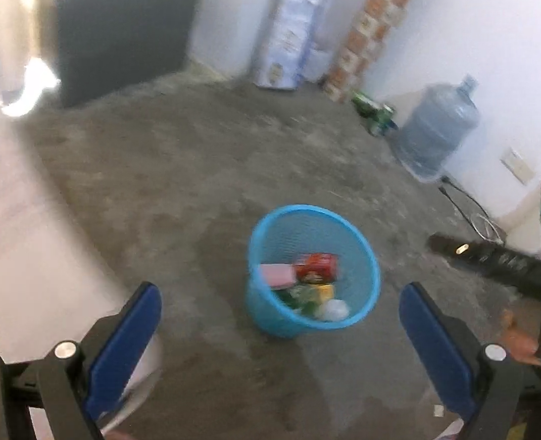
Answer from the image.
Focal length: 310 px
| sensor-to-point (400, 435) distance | 20.2 inches |
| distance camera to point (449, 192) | 44.0 inches |
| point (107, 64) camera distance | 31.0 inches |
